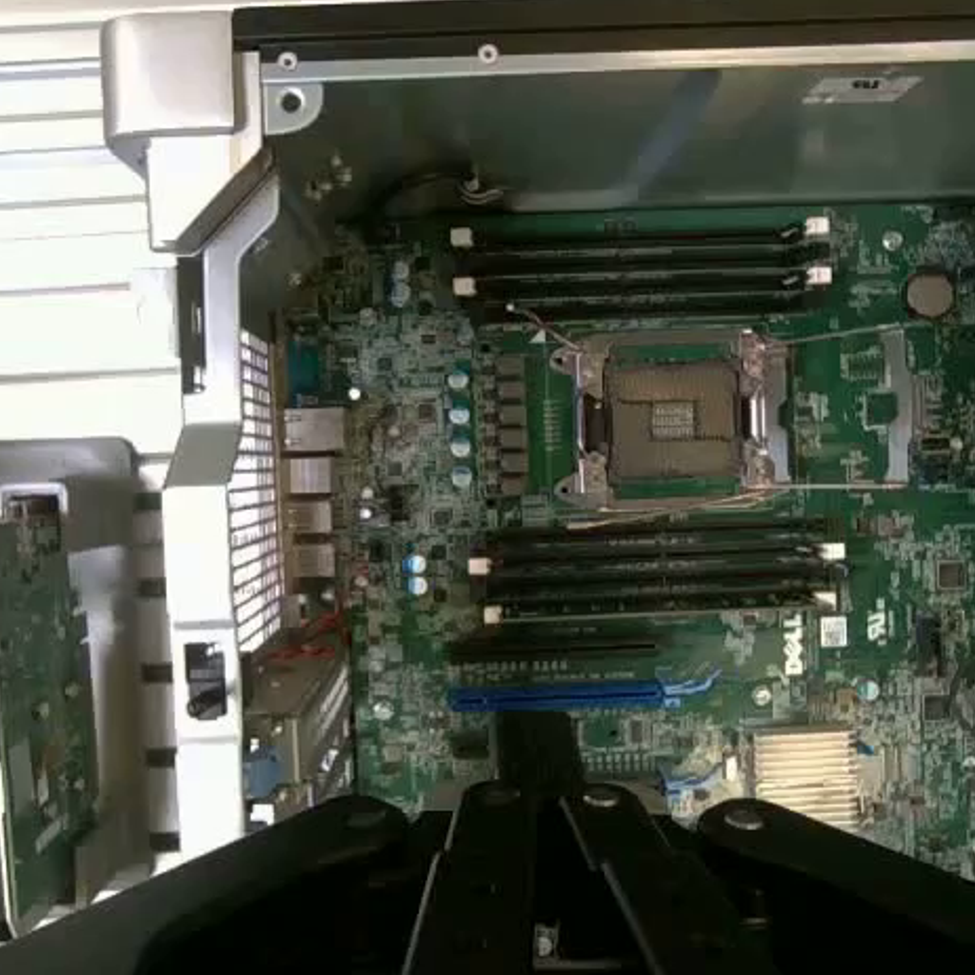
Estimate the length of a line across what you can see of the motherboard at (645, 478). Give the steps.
Actual size: about 25.1 cm
Endpoints: (640, 211), (651, 794)
Apparent size = sqrt((651 - 640)^2 + (794 - 211)^2) = 583 px
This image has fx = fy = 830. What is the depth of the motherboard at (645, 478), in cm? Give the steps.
Depth = focal length * actual size / apparent size = 830 * 25.1 / 583 = 35.7 cm
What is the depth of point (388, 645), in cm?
35.8
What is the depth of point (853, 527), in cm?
35.6
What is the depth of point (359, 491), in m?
0.355
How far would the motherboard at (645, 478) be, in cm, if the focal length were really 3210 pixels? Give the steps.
Depth = focal length * actual size / apparent size = 3210 * 25.1 / 583 = 138.2 cm
